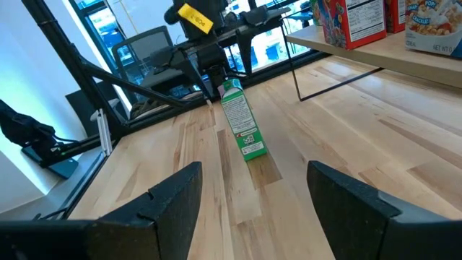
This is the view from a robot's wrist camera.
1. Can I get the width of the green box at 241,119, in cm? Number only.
3.7
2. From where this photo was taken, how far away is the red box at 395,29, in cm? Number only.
25.2
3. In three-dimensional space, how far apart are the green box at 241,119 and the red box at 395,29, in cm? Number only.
22.0
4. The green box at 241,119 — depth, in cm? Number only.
36.6
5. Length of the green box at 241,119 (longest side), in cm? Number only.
13.4
